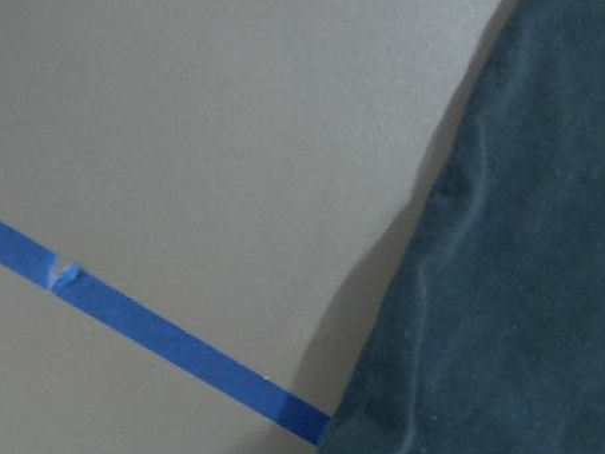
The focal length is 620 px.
The distance between the lens and the surface at <585, 367> is 21.5 centimeters.
The surface at <139, 423> appears at a camera distance of 18.0 centimeters.
The camera is separated from the surface at <270, 100> by 18.7 centimeters.
Relative to the camera, the surface at <38, 387> sits at a depth of 17.2 centimeters.
Relative to the camera, the surface at <557, 343> sits at a depth of 21.3 centimeters.
By my estimate, the surface at <584, 122> is 21.3 centimeters from the camera.
